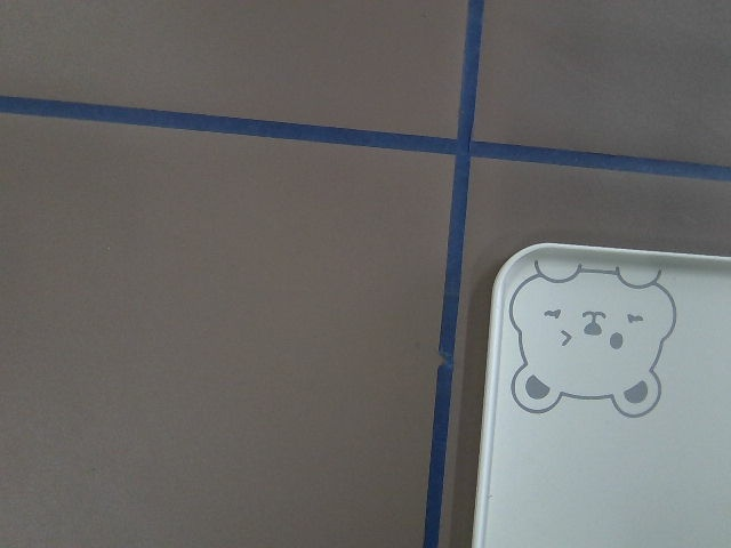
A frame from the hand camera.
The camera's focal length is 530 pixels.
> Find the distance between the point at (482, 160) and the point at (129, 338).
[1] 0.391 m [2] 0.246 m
2
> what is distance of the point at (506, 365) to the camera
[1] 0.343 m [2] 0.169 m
1
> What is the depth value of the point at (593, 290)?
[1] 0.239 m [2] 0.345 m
2
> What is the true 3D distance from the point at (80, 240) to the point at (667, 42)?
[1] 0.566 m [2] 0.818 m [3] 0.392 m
3
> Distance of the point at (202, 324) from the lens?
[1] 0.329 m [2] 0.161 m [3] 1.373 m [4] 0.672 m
1
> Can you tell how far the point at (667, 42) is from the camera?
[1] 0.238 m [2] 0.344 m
2
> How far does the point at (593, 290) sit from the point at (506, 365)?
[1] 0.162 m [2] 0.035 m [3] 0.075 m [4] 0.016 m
3
